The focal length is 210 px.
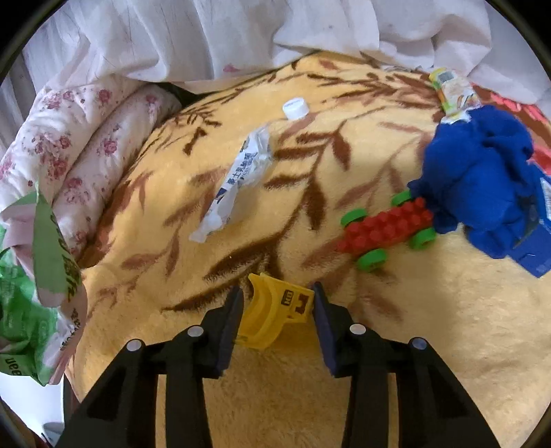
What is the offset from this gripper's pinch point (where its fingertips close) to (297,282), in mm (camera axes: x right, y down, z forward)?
(12, -9, 7)

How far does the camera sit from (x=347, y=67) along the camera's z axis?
27.7cm

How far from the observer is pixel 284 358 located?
0.102 metres

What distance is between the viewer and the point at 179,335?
0.072 meters

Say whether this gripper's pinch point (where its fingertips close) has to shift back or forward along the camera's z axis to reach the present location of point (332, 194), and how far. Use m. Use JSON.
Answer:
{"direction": "forward", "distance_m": 0.028}

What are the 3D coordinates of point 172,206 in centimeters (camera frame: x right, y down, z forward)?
(-11.6, -3.6, 21.2)

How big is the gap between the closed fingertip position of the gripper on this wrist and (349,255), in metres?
0.053

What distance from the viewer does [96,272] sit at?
0.653ft

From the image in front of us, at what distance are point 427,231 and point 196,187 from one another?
211 mm

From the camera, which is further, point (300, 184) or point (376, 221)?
point (300, 184)

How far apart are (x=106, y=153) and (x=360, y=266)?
453 millimetres

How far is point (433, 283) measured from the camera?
105 millimetres

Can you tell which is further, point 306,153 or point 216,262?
point 306,153

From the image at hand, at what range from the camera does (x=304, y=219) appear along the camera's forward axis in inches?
6.10

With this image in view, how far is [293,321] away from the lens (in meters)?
0.103

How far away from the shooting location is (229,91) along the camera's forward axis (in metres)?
0.378

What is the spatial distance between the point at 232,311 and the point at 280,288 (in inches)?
1.04

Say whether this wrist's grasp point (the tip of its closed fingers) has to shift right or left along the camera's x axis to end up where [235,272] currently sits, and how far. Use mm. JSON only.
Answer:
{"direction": "left", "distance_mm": 32}

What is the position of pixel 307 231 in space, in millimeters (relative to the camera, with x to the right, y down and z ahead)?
(21, -6, 151)

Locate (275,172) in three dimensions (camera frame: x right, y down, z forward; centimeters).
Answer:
(-0.2, -6.0, 18.4)

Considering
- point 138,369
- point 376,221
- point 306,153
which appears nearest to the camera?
point 138,369

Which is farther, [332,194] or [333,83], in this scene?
[333,83]

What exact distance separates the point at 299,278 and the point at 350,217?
51mm

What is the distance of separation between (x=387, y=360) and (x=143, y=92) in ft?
2.038

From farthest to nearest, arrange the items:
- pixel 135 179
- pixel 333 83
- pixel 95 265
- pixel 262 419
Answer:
pixel 135 179 → pixel 333 83 → pixel 95 265 → pixel 262 419

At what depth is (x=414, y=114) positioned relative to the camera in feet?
0.577

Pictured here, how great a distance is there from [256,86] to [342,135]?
27.1 centimetres
